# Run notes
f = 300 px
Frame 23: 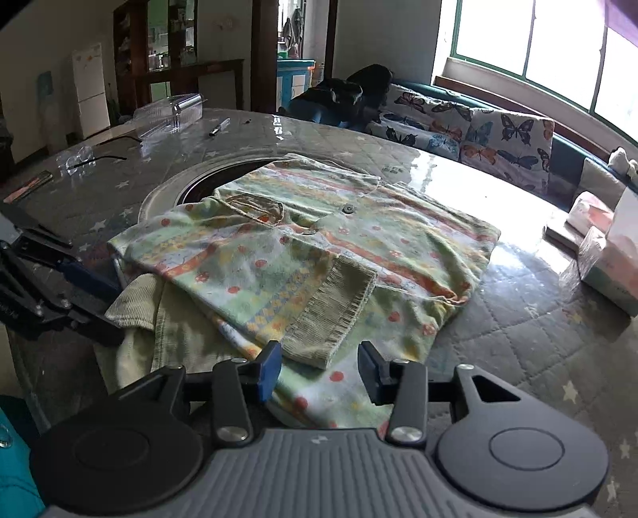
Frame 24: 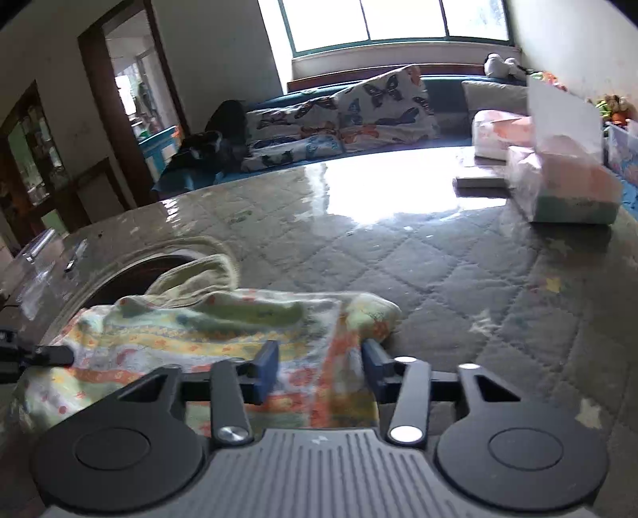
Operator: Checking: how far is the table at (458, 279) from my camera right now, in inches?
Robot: ~7.8 inches
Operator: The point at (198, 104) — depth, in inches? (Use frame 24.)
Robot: ~68.7 inches
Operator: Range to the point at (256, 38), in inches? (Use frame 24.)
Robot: ~56.8 inches
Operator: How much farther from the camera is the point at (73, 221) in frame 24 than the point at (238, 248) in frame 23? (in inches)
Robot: 80.9 inches
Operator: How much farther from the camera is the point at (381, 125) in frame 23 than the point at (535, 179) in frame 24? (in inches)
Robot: 54.6 inches
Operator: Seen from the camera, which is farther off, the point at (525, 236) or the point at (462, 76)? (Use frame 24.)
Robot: the point at (462, 76)
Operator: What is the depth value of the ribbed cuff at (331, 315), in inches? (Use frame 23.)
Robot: ~8.2 inches
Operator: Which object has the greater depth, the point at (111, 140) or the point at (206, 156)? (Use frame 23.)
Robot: the point at (111, 140)
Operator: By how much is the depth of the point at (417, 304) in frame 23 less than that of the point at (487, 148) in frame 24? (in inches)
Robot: 5.4 inches
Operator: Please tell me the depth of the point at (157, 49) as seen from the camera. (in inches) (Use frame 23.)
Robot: ~116.4 inches
